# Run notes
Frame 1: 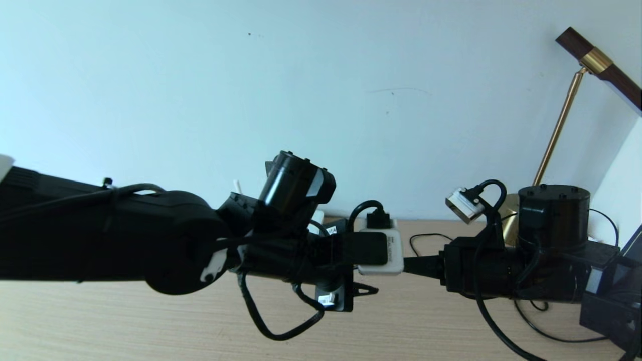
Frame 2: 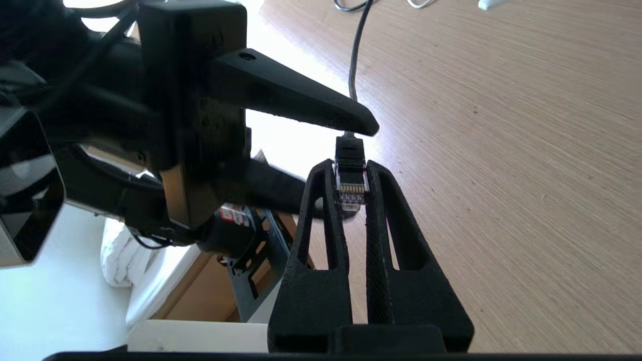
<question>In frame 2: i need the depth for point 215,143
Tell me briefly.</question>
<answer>Close to 16.6 centimeters.</answer>
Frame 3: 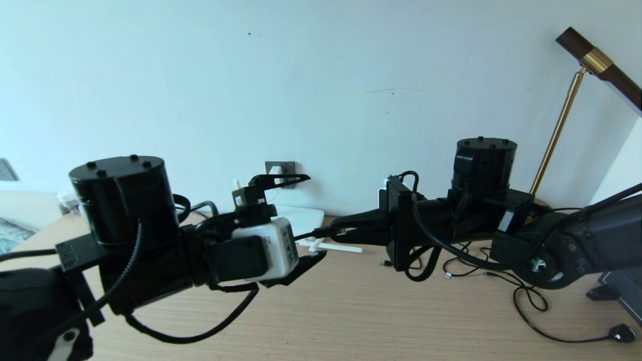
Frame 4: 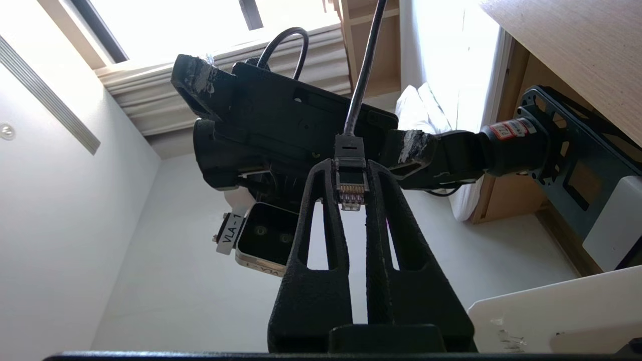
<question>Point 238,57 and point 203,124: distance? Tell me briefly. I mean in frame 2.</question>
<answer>Straight line: 3.5 centimeters.</answer>
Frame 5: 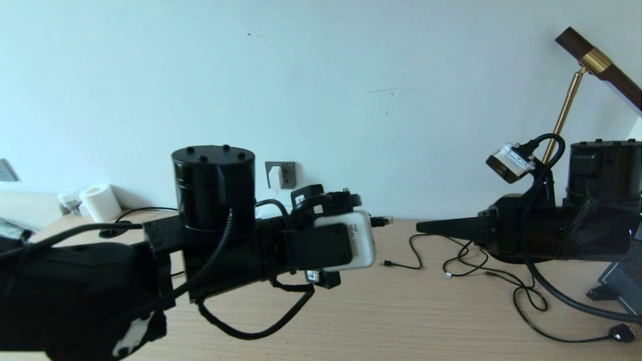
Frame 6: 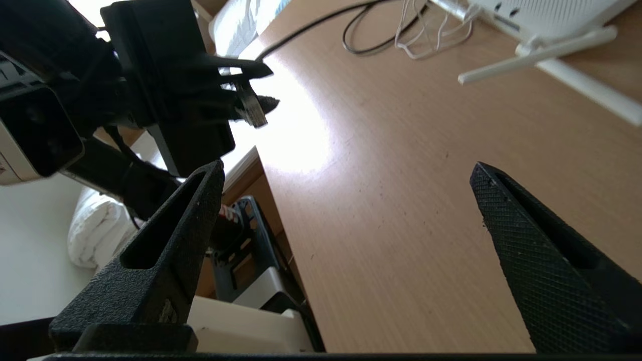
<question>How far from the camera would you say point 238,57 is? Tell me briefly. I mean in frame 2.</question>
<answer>Estimated at 14.5 centimeters.</answer>
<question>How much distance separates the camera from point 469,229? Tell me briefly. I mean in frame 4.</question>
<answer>Somewhere near 181.8 centimeters.</answer>
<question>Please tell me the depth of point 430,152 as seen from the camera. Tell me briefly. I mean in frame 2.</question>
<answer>Around 36.4 centimeters.</answer>
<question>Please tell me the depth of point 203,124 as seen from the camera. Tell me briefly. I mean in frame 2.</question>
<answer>It's roughly 15.5 centimeters from the lens.</answer>
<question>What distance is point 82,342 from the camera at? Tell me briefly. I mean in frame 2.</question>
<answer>I'd say 149.5 centimeters.</answer>
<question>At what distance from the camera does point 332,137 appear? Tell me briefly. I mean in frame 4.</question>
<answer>Close to 20.8 centimeters.</answer>
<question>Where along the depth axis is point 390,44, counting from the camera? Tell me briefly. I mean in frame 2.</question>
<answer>The camera is 48.5 centimeters from point 390,44.</answer>
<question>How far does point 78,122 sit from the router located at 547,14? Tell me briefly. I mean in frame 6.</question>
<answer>I get 48.6 centimeters.</answer>
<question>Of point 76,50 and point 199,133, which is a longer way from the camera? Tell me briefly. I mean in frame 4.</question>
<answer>The farther one is point 76,50.</answer>
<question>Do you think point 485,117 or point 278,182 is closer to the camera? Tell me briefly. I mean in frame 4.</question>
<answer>Should be point 278,182.</answer>
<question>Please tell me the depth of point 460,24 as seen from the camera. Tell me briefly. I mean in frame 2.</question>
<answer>Point 460,24 sits about 39.3 centimeters away.</answer>
